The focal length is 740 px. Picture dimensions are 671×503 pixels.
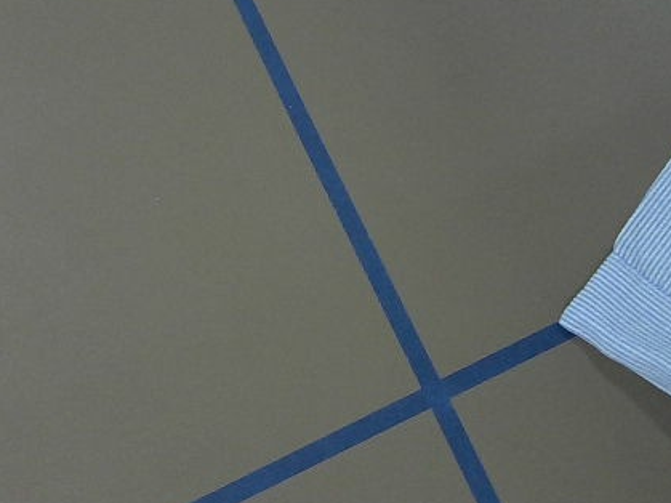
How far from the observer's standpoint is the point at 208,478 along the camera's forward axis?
1.219 ft

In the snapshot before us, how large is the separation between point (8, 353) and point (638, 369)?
315mm

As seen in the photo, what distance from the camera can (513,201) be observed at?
1.238 ft

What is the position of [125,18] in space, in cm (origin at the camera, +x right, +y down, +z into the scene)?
(-11.9, -13.2, 41.5)

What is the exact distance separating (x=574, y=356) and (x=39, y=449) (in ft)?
0.89

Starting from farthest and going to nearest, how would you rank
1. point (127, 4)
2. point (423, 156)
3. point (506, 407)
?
point (127, 4), point (423, 156), point (506, 407)

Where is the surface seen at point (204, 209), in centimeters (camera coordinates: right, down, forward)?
(-7.0, -2.3, 39.3)

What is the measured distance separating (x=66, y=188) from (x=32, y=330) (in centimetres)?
7.8

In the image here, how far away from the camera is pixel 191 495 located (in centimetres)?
37.1

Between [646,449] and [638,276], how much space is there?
81 millimetres

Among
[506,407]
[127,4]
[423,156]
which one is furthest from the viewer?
[127,4]

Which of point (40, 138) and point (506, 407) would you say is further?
point (40, 138)

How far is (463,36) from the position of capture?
39.4 centimetres

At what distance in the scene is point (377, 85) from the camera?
0.39 m

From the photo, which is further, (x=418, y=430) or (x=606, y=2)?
(x=606, y=2)

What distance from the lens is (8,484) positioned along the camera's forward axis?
38.1 cm

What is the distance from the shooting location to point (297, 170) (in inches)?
15.41

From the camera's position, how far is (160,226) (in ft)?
1.29

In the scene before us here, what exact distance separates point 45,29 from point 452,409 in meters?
0.31

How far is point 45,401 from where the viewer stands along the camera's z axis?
38.6 centimetres

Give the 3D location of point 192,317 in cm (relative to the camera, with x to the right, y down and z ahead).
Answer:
(-7.3, 3.4, 38.5)

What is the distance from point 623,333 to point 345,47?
0.20 meters
